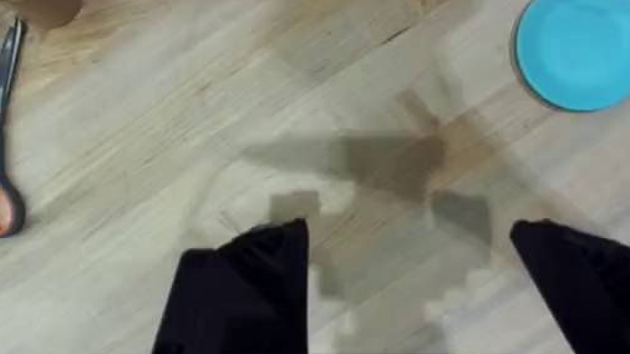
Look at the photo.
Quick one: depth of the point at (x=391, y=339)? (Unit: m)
0.396 m
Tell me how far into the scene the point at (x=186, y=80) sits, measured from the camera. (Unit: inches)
16.2 in
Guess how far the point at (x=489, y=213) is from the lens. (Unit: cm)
40.0 cm
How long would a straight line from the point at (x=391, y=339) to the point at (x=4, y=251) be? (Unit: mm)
359 mm
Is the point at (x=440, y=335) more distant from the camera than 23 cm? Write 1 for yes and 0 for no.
1
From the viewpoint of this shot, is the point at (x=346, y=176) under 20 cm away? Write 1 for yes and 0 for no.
0
